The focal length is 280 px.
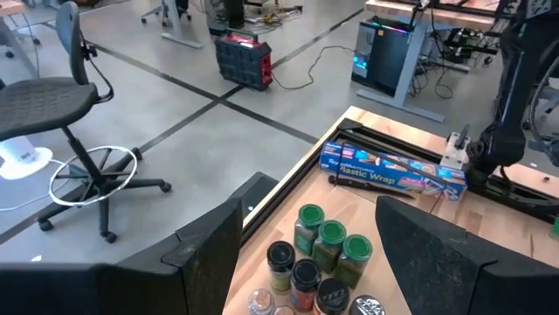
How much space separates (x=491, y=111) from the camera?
7.670ft

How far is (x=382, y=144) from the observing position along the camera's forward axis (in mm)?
816

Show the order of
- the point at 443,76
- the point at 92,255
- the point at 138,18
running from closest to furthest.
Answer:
the point at 92,255, the point at 443,76, the point at 138,18

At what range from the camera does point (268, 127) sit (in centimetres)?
221.9

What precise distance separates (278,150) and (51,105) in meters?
1.28

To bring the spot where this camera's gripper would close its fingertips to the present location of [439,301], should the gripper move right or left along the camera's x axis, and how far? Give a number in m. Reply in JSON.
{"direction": "right", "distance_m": 0.029}

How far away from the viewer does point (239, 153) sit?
2.00 m

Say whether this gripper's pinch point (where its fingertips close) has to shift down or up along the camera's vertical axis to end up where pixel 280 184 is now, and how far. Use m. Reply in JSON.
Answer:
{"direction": "down", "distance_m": 0.042}

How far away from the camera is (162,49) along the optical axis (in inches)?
130.56

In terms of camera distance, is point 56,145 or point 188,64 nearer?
point 56,145

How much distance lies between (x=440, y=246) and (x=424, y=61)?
290.3 cm

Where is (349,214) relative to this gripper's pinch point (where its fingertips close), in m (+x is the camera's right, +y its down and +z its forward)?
(0.137, 0.098, 0.496)

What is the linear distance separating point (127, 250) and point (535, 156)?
2735 millimetres

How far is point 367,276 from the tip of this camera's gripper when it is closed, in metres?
0.47

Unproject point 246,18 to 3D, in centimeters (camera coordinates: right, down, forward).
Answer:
(-49.1, -200.7, 401.3)

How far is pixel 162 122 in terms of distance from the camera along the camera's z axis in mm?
2272

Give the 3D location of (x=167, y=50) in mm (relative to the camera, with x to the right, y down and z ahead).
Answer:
(-1335, -1282, 3296)

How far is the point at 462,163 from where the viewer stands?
728 millimetres

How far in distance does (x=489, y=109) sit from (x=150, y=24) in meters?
4.18

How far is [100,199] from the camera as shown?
151.6 cm

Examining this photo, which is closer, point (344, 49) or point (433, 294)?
point (433, 294)

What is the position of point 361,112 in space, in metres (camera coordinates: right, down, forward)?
(0.268, -0.159, 0.948)

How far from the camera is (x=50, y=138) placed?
2.13 metres

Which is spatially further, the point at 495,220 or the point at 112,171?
the point at 112,171

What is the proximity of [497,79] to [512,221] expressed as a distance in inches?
109.13

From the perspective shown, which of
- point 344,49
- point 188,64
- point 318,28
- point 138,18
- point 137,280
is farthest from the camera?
point 138,18

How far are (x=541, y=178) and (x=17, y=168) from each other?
8.857 ft
